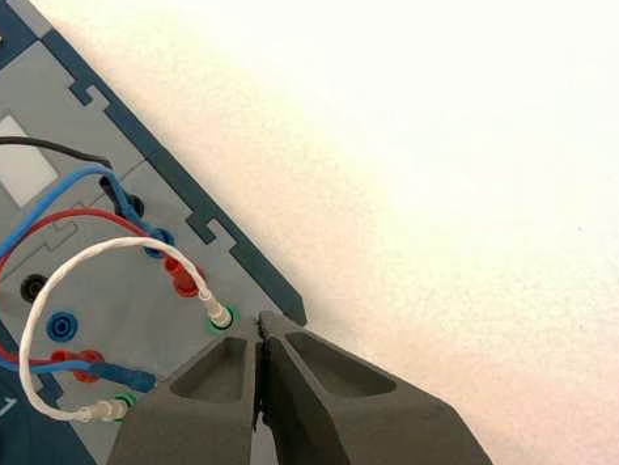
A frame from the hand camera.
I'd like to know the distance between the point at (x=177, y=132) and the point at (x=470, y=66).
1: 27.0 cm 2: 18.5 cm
2
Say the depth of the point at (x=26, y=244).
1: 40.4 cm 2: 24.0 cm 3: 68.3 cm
2
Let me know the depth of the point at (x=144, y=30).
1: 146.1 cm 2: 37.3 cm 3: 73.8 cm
2
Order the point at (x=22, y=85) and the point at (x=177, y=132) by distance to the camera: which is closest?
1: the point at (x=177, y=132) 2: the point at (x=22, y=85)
2
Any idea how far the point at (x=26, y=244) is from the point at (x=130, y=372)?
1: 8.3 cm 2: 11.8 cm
1
